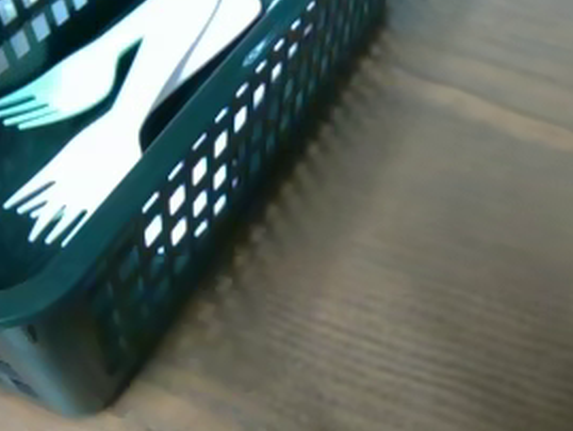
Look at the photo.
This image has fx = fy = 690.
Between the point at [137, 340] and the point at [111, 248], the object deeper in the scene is the point at [137, 340].
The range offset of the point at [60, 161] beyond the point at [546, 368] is 0.04 meters.
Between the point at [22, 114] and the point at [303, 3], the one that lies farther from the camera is the point at [22, 114].
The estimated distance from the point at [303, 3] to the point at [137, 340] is 0.11 meters.
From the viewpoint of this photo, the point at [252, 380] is 0.22 meters away.
